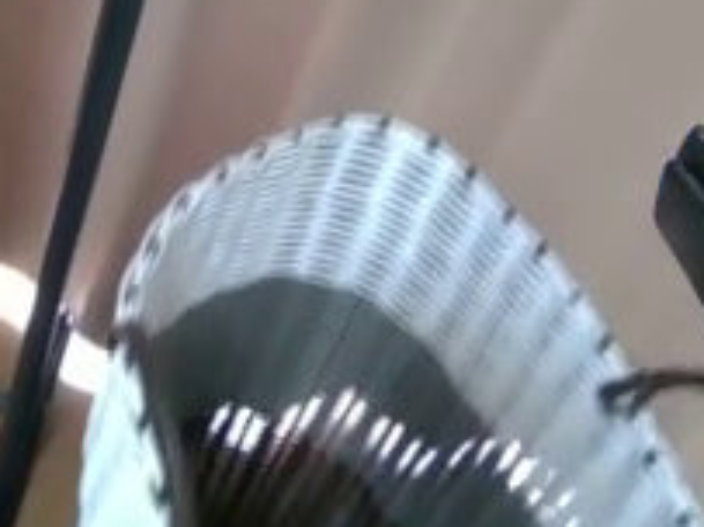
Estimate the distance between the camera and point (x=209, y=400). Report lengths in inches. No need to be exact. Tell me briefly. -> Depth: 38 inches.
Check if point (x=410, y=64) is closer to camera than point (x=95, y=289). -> Yes.
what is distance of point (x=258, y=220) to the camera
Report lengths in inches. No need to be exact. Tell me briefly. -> Roughly 32 inches.
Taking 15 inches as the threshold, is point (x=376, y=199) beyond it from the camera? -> Yes.
